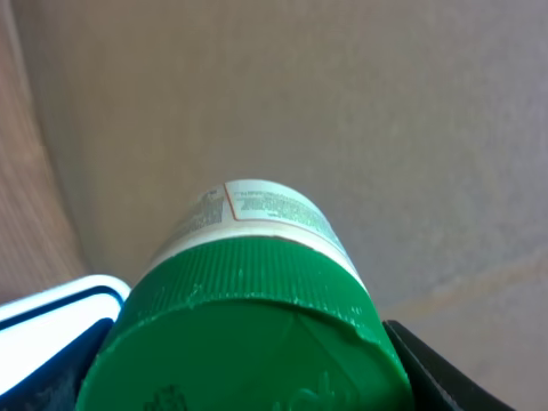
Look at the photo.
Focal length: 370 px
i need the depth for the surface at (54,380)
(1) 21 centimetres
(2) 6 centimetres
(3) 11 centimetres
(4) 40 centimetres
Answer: (2)
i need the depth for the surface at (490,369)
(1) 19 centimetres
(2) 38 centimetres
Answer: (1)
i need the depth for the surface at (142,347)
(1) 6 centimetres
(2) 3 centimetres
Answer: (1)
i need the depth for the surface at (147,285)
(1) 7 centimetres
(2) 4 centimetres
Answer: (1)
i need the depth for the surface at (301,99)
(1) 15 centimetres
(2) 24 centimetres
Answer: (2)
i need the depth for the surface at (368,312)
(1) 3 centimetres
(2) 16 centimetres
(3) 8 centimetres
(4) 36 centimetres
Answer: (3)
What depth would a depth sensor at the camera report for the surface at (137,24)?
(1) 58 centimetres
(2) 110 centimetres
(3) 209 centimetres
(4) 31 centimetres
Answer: (4)
